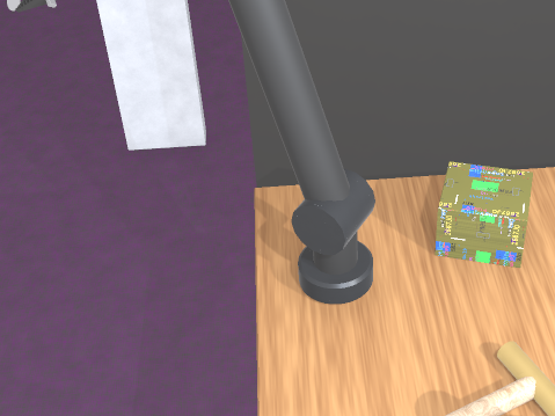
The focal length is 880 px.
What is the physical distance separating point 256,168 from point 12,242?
121.4 centimetres

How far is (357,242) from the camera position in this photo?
106.7 cm

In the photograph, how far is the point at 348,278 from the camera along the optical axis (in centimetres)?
106.2

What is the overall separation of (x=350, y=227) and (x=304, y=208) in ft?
0.189

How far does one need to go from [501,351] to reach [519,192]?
8.64 inches

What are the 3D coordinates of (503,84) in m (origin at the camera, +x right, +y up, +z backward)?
(0.384, 0.211, -1.471)

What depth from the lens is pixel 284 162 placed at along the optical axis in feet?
5.142

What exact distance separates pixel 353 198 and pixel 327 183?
0.044m

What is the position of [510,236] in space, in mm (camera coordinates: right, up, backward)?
(288, -36, -1074)

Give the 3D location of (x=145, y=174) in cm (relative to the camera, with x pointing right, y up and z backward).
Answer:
(-40.2, 10.4, -275.1)

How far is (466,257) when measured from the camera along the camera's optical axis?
3.667ft

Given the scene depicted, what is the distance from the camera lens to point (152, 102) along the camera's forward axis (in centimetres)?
273.2

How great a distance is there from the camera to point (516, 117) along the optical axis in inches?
59.72

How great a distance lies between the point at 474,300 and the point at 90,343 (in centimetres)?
138.5

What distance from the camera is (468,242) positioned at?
1100 mm

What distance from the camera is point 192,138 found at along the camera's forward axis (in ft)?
9.261

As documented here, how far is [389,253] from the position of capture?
114.1 centimetres
